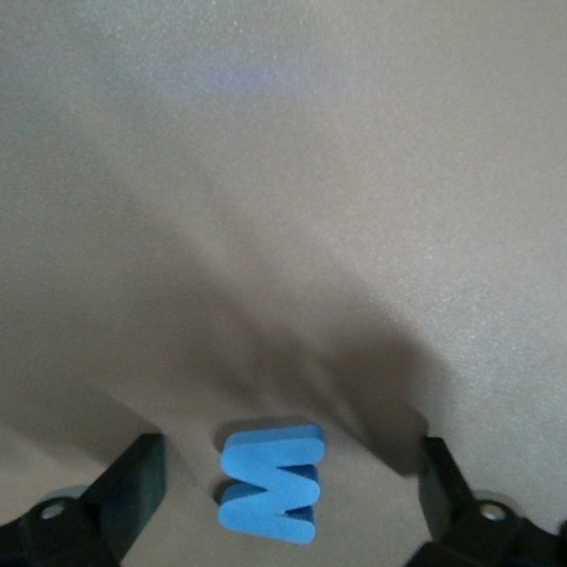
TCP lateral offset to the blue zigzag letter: left by 0.6 cm
